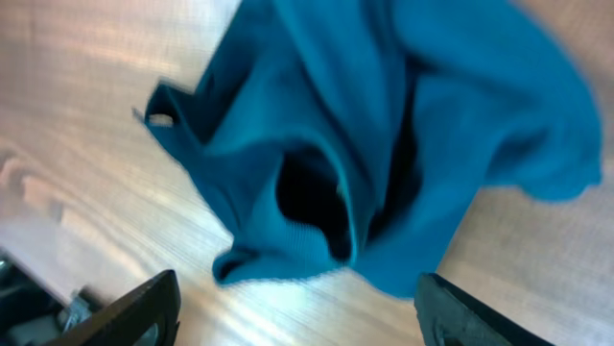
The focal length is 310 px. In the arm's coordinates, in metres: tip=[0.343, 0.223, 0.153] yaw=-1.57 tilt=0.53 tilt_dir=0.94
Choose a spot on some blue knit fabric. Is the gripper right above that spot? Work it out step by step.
Blue knit fabric: at (371, 106)
Going straight down, the gripper lands at: (395, 194)
Gap right in the picture ≈ 0.001 m
Gap up in the picture ≈ 0.060 m
Picture right, in the arm's axes = (cos(yaw), sin(yaw)) = (cos(-1.57), sin(-1.57)) = (0.001, -1.000)
Picture up, in the arm's axes = (-sin(yaw), cos(yaw)) = (1.000, 0.001)
Move = gap right * picture right + gap up * picture up = 0.001 * (0.001, -1.000) + 0.060 * (1.000, 0.001) = (0.060, -0.001) m
Target = tip + move = (0.343, 0.223) + (0.060, -0.001) = (0.403, 0.222) m
Distance to move = sqrt(0.060^2 + (-0.001)^2) = 0.060 m
Lined up (within 0.02 m)? 0.060 >= 0.02, so no
